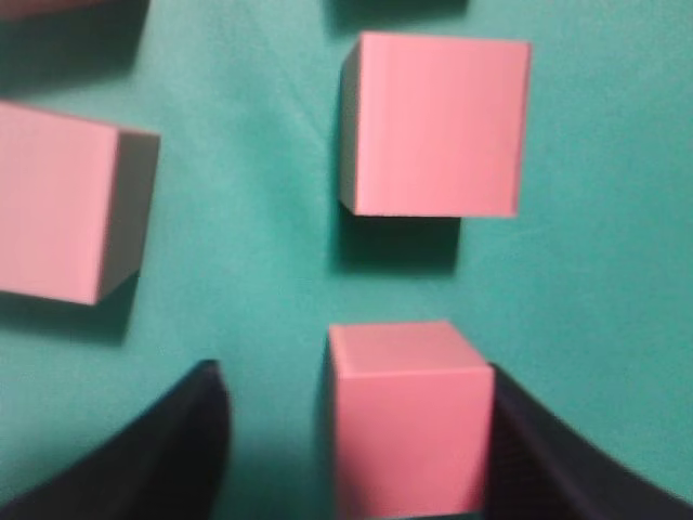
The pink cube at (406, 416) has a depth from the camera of 10.2 centimetres.
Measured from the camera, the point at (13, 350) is 12.0 centimetres away.
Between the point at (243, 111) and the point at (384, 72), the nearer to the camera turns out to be the point at (384, 72).
